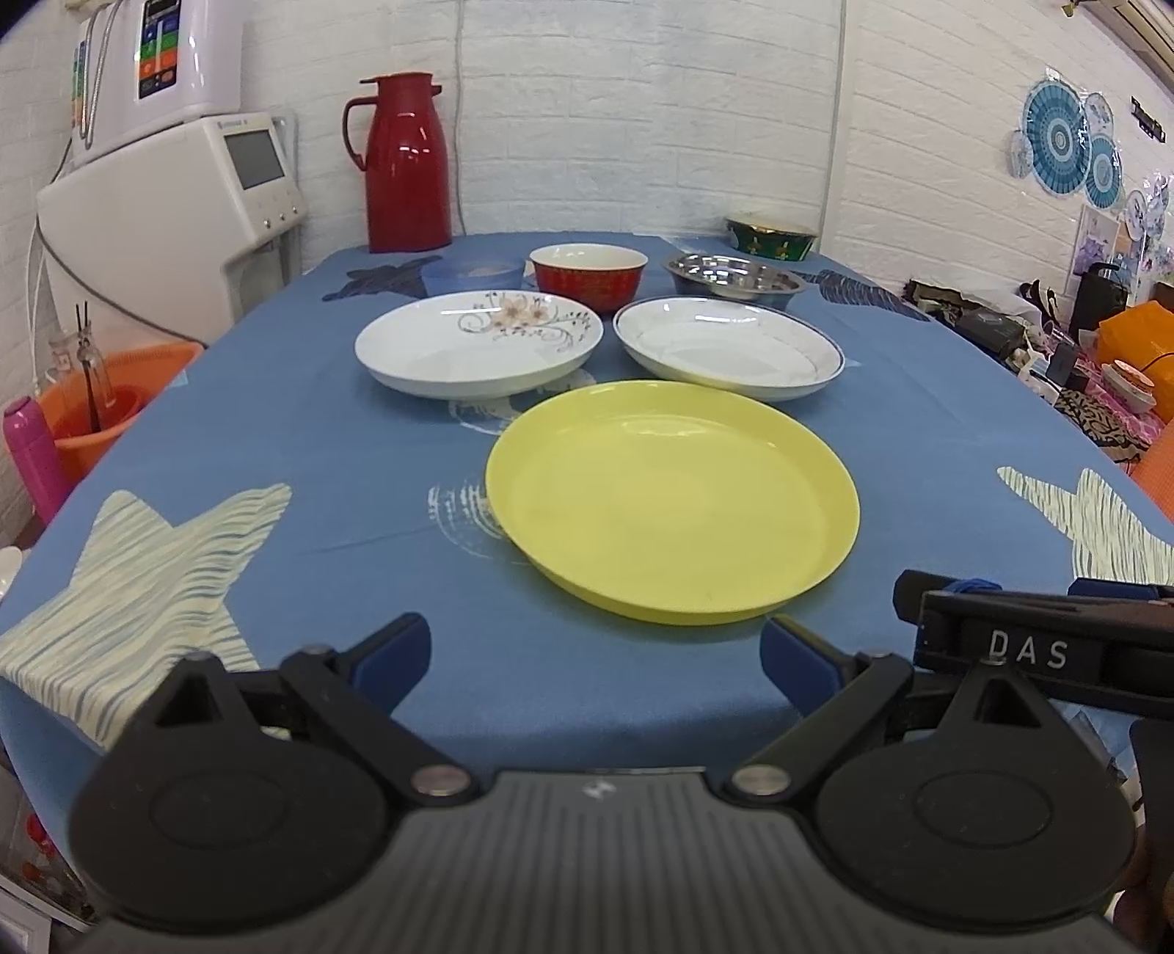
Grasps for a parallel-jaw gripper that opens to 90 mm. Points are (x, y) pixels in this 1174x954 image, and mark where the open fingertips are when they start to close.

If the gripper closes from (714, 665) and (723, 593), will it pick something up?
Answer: Yes

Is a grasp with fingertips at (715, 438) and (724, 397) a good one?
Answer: Yes

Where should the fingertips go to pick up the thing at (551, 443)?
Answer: [[571, 636], [597, 578]]

